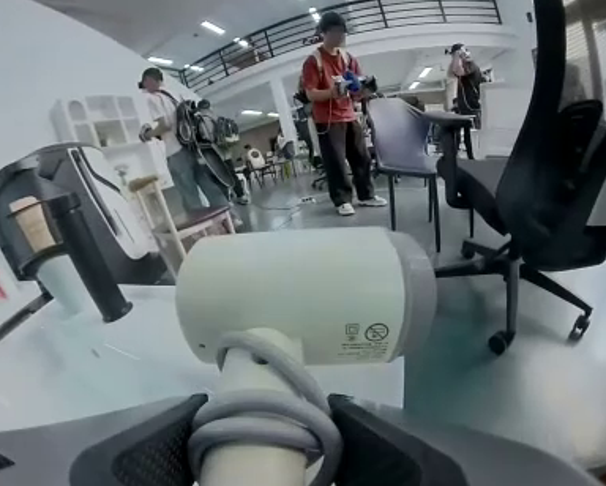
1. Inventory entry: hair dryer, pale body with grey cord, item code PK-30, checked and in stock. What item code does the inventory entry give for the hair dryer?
The inventory entry gives the item code PK-30.
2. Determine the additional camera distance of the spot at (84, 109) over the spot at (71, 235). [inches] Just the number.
57.7
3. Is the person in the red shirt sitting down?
No, the person in the red shirt is standing.
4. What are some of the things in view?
Hair dryer, chairs, people, white shelves, railing, ceiling lights
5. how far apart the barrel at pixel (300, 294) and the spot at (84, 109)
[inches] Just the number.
118.7
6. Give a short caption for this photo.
Gripper holding a hair dryer in a busy room
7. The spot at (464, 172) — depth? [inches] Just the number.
26.6
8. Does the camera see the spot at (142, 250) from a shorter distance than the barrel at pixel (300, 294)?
no
